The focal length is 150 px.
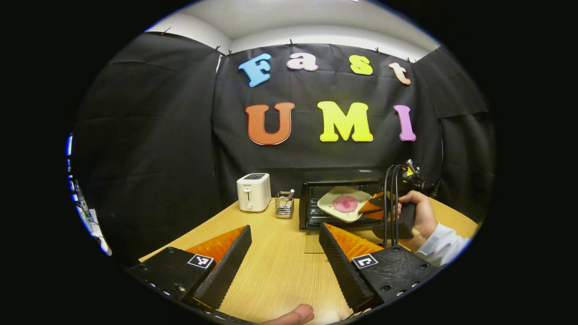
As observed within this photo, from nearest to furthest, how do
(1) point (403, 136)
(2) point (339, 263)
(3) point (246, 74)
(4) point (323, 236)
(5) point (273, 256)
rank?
(2) point (339, 263), (4) point (323, 236), (5) point (273, 256), (1) point (403, 136), (3) point (246, 74)

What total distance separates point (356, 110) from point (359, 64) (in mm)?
481

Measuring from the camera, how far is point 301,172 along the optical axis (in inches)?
32.51

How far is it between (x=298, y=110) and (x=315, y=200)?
63.8cm

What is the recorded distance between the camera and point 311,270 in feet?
0.800

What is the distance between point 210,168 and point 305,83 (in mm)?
863

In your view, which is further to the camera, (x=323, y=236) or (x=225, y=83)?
(x=225, y=83)

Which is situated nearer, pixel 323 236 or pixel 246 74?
pixel 323 236

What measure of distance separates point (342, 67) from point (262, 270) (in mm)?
1266

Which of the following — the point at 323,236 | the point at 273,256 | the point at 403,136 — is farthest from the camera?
the point at 403,136

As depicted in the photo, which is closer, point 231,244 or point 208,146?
point 231,244

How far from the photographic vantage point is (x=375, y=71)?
709 millimetres

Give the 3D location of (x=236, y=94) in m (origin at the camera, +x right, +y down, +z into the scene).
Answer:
(-0.347, -0.547, 0.824)

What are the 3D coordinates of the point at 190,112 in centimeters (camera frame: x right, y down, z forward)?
(-55.4, -34.5, 63.7)

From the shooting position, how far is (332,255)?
0.310ft

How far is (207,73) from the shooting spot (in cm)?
68.1

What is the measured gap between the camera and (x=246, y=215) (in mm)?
538

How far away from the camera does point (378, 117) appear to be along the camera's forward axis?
741 mm

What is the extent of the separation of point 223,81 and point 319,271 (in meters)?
1.235

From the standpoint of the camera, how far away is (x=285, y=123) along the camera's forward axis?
83.5cm

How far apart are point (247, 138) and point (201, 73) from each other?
63.9 cm

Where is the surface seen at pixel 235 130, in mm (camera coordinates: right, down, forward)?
(-325, -244, 834)

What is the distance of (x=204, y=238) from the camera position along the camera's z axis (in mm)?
334
